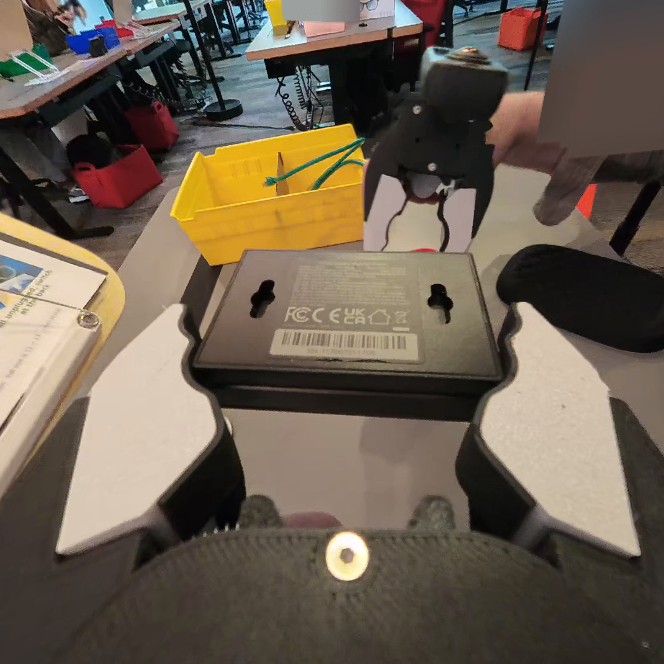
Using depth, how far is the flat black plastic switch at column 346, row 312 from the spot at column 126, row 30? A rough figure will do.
389cm
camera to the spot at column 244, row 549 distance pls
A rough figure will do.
5cm
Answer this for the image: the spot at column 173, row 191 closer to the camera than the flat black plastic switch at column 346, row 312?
no
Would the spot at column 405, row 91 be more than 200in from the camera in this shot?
no
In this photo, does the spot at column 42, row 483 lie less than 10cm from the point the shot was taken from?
yes
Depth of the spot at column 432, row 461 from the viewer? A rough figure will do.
31cm
